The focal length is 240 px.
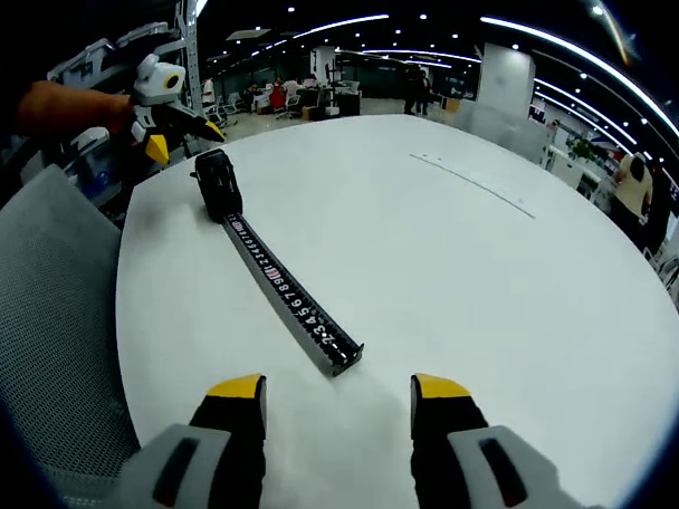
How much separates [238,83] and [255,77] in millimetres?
471

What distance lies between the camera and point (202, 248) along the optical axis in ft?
0.800

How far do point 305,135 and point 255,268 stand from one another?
512 millimetres

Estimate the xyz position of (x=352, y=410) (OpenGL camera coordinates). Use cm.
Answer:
(0.8, -10.0, -12.8)

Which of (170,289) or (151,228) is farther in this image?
(151,228)

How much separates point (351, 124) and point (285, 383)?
78.9 cm

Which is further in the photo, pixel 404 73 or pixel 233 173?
pixel 404 73

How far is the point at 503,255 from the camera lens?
0.790 feet

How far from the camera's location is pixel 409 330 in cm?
17.3

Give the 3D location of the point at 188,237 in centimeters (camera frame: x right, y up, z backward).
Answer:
(-19.6, 2.5, -26.1)

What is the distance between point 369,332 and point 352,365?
0.101 ft

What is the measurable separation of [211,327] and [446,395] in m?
0.177

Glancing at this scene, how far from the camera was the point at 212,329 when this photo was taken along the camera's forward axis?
0.168 metres

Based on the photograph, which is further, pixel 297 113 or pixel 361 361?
pixel 297 113

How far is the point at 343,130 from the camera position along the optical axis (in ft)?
2.133

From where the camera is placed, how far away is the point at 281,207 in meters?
0.303

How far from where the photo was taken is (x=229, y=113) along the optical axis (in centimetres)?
494.0

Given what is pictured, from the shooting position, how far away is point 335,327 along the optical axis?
15.9 centimetres

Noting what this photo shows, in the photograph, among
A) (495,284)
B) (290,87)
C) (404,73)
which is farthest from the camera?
(404,73)

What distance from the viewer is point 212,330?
0.549ft

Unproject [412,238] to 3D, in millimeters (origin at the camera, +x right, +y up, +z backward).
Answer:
(82, 19, -257)

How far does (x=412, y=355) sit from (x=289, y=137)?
2.004 ft

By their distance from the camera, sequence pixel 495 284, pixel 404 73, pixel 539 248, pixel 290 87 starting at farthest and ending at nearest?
pixel 404 73, pixel 290 87, pixel 539 248, pixel 495 284
